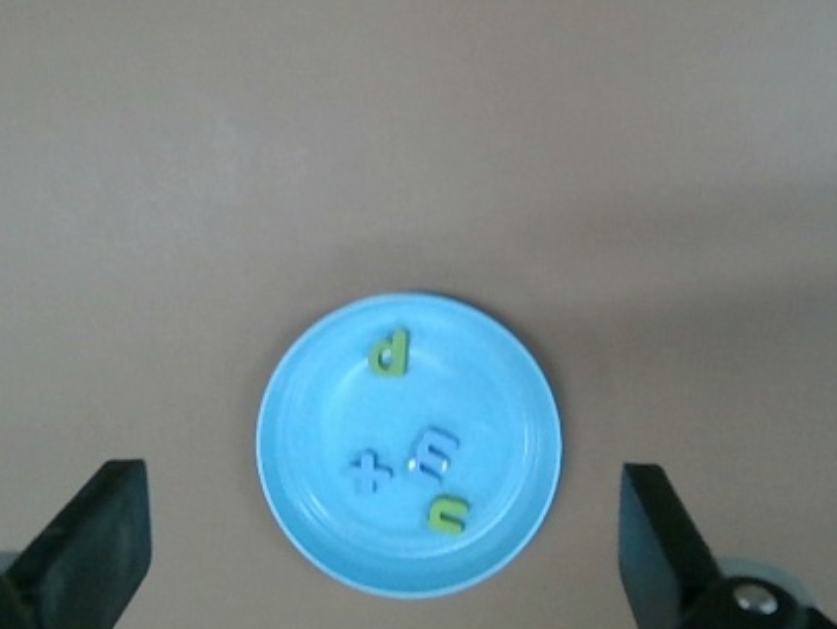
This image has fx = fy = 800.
Edge to edge, how wide is the bright blue round plate at column 412, row 443? Use centimeters.

20.0 cm.

Estimate how far from the lens the bright blue round plate at column 412, row 443 is. Use centimeters.

54.4 cm.

